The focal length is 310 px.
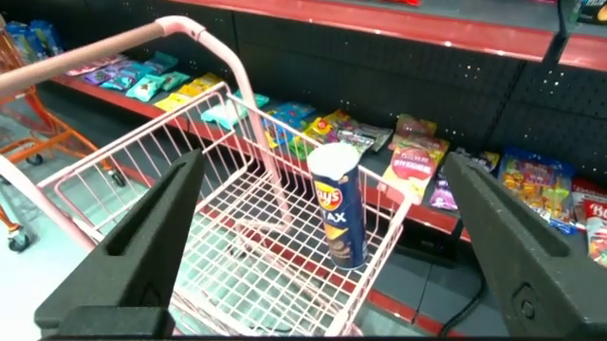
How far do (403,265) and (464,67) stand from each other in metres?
0.650

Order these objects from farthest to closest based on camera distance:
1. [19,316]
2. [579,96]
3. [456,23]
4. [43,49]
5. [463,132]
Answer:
1. [43,49]
2. [19,316]
3. [463,132]
4. [579,96]
5. [456,23]

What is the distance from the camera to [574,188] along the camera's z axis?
2.486ft

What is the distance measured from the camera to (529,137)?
79.9cm

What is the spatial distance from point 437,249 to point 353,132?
0.500 metres

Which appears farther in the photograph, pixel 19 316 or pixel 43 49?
pixel 43 49

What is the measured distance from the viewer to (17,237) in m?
1.298

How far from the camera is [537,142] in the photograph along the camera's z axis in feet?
2.613

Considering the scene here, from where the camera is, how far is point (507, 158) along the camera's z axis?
79.9 centimetres

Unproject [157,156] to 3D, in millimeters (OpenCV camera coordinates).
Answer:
(-701, -97, 1466)

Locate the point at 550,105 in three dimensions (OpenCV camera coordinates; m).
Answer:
(0.592, -0.173, 0.734)

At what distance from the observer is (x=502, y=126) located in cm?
81.5

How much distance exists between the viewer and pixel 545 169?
76.9 cm

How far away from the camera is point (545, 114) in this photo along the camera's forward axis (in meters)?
0.749

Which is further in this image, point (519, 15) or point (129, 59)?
point (129, 59)

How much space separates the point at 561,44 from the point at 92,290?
61.5 centimetres

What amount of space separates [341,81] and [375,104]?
0.415 feet

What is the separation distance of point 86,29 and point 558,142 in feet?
6.329

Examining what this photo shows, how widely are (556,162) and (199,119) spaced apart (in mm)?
1040

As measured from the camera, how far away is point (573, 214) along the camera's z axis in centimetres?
68.6

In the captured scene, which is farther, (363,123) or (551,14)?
(363,123)

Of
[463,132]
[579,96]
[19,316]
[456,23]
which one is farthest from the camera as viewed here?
[19,316]

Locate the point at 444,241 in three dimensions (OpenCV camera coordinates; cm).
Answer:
(48.3, 22.1, 105.6)
